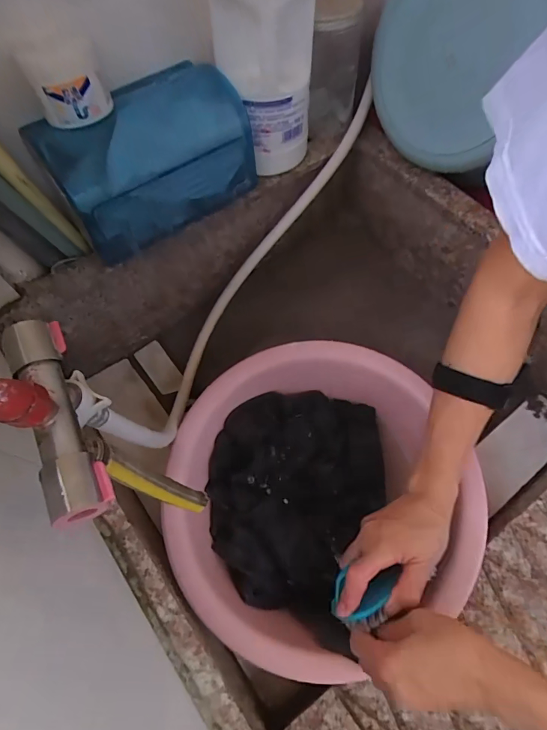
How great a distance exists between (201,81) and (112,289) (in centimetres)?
26.8

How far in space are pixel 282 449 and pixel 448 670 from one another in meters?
0.29

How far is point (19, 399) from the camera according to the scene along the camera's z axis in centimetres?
19.9

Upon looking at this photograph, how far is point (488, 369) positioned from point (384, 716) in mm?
347

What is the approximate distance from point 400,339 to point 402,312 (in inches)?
1.75

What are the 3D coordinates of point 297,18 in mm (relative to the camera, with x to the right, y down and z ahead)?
(26, -376, 452)

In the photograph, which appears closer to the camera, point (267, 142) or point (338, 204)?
point (267, 142)

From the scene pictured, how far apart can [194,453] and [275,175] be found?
15.01 inches

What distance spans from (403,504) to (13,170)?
0.51 m

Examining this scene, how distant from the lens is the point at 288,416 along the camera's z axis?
55.9 centimetres

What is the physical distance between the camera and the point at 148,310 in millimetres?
610

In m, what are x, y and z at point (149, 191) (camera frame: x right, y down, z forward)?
(-0.136, -0.190, 0.456)

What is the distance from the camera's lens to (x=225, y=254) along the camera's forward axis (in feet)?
2.06

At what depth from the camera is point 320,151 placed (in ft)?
1.92

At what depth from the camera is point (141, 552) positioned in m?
0.36

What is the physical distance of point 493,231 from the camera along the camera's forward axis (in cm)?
52.8

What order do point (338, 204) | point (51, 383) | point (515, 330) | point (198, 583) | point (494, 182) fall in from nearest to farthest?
point (51, 383) < point (494, 182) < point (515, 330) < point (198, 583) < point (338, 204)

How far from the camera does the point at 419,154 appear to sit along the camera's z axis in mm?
542

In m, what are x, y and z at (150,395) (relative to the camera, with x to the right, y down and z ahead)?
(-0.188, 0.046, 0.638)

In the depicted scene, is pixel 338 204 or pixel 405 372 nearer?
pixel 405 372

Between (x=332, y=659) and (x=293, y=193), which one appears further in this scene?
(x=293, y=193)

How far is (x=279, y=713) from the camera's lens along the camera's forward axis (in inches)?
17.84

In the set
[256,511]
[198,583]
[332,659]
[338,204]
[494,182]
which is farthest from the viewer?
[338,204]
